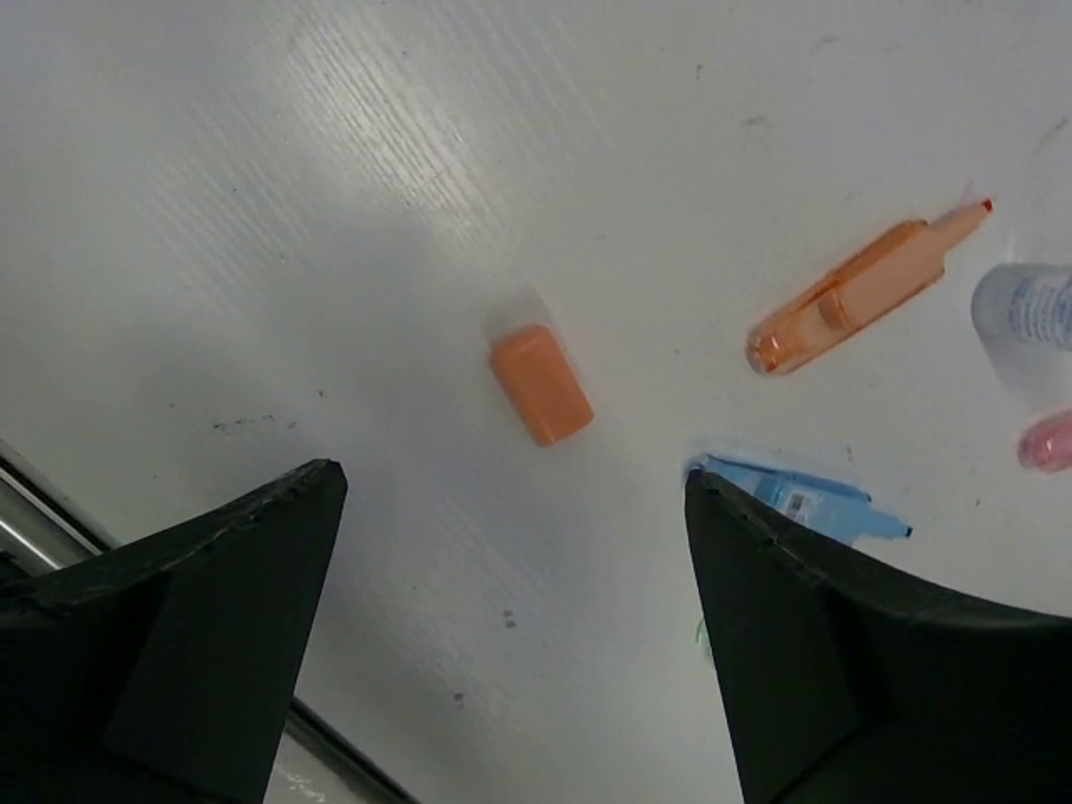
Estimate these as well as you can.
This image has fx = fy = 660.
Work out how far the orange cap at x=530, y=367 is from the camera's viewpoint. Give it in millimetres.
The camera is 226 millimetres from the orange cap at x=530, y=367.
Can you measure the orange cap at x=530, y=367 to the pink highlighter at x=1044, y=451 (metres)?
They're about 0.243 metres apart.
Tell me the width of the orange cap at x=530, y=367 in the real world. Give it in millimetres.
23 millimetres
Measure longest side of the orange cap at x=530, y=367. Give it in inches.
Approximately 1.6 inches.
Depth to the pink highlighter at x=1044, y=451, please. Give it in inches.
Around 11.5 inches.
